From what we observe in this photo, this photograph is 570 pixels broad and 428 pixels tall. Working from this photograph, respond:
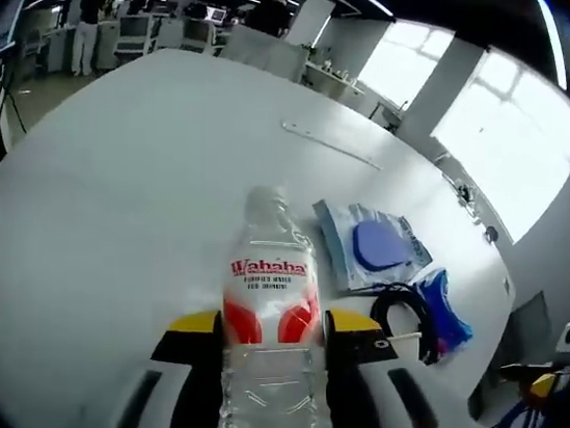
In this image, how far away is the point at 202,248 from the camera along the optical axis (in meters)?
0.178

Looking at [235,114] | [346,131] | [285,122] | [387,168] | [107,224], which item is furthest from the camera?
[346,131]

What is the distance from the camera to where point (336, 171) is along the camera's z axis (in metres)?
0.392

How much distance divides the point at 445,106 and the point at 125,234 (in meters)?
3.258

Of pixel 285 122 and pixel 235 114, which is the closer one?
pixel 235 114

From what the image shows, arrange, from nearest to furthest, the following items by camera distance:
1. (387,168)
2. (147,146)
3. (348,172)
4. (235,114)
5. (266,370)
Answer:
1. (266,370)
2. (147,146)
3. (235,114)
4. (348,172)
5. (387,168)

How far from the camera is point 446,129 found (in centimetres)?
208.4

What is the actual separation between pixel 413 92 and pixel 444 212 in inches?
121.19

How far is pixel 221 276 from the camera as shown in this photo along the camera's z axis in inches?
6.65

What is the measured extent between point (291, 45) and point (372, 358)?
4.179 feet

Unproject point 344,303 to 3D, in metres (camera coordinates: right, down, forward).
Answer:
(0.061, 0.091, 0.204)

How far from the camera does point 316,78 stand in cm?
342.2

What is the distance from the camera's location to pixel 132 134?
0.226 metres

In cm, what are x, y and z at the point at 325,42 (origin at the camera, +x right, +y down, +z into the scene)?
(110.8, -443.2, 429.6)

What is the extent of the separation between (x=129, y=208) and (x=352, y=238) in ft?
0.825

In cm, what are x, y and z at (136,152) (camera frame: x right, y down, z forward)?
(-17.7, -7.5, 21.1)

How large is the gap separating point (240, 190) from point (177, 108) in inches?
8.48

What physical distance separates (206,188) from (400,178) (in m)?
0.563

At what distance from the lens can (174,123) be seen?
281mm

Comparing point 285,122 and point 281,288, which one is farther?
point 285,122

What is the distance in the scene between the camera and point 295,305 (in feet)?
0.301

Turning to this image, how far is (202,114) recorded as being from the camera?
33.1 cm

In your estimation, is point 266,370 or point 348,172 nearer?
point 266,370
